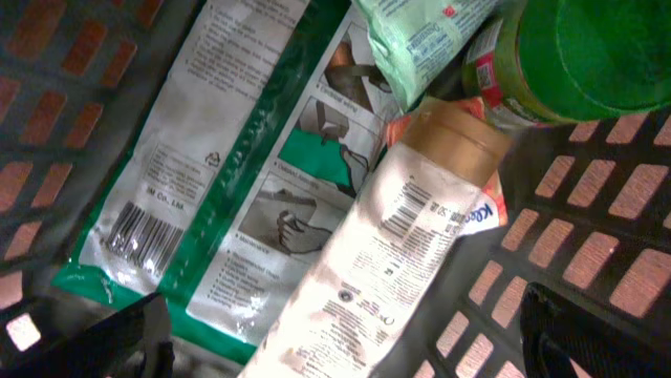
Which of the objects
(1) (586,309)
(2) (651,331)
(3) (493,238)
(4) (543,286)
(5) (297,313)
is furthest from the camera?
(3) (493,238)

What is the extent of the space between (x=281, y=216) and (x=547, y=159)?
163 millimetres

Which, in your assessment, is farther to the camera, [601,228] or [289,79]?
[289,79]

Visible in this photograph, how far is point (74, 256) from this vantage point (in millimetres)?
192

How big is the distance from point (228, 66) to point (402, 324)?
168 mm

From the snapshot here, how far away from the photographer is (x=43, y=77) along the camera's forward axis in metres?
0.131

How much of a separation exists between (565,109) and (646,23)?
39 millimetres

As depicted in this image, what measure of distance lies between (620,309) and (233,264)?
7.19 inches

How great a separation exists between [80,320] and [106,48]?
15.7 centimetres

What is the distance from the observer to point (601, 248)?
0.490 ft

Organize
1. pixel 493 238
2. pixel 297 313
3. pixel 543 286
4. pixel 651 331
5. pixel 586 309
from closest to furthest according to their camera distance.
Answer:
pixel 651 331, pixel 586 309, pixel 543 286, pixel 297 313, pixel 493 238

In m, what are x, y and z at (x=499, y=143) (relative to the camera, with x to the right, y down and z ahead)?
(0.074, -0.021, 0.155)

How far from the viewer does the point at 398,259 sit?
6.56 inches

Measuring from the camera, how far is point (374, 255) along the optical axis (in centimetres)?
16.9

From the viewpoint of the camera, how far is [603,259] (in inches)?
5.75

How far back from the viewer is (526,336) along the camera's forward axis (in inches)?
3.50

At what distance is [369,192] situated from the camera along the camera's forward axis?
168 millimetres

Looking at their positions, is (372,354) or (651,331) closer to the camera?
(651,331)

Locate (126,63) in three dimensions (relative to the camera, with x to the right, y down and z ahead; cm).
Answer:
(-10.3, -6.2, 16.5)

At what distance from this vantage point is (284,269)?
0.656ft

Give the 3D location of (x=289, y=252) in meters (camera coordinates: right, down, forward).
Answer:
(-0.027, 0.037, 0.199)

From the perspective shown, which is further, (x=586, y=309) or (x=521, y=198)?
(x=521, y=198)

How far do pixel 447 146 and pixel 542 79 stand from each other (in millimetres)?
46
